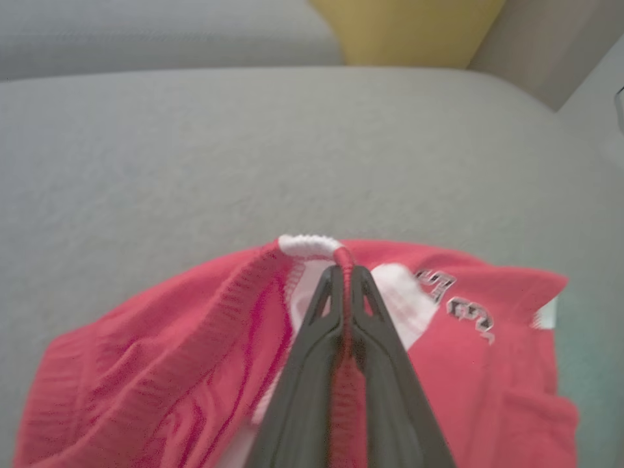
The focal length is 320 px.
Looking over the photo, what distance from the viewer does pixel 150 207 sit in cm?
21.4

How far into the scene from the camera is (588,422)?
0.629ft

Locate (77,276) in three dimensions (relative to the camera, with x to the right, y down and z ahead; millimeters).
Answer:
(-124, 22, 177)

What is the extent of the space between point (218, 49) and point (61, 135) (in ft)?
0.96

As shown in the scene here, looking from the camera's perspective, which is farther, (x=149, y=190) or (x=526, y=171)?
(x=526, y=171)

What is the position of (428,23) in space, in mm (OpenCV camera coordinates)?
(194, -357, 506)

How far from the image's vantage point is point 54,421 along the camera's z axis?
0.12m

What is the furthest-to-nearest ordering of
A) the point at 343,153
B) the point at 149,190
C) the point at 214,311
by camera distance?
the point at 343,153 → the point at 149,190 → the point at 214,311

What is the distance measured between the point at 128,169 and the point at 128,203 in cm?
3.4

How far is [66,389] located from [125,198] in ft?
0.40

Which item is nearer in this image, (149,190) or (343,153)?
(149,190)

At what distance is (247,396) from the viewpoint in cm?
14.0

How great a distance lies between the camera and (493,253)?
0.844 feet

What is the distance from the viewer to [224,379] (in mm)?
143

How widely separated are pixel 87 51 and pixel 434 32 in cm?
51.9

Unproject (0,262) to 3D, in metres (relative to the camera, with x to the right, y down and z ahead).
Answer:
(-0.163, 0.015, 0.174)

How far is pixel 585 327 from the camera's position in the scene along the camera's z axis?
0.24 metres

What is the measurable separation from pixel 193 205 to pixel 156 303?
0.09 m

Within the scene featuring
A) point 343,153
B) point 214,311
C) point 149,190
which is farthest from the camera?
point 343,153

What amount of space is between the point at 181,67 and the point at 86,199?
311 mm

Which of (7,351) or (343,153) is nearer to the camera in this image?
(7,351)

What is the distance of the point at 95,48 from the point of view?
1.303 ft

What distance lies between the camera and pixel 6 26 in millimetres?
380
